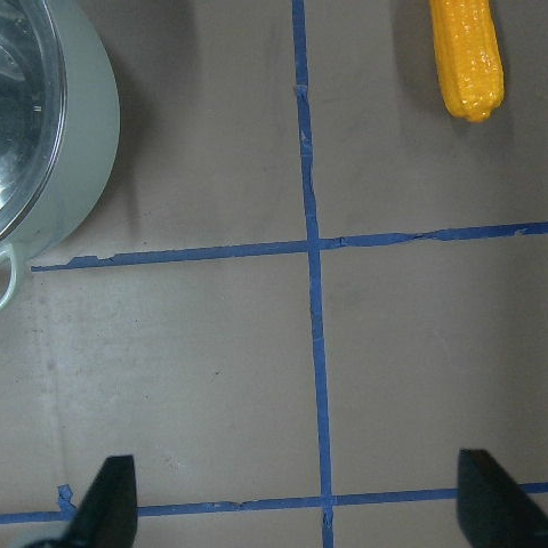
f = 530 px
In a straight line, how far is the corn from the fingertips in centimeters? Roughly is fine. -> 36 cm
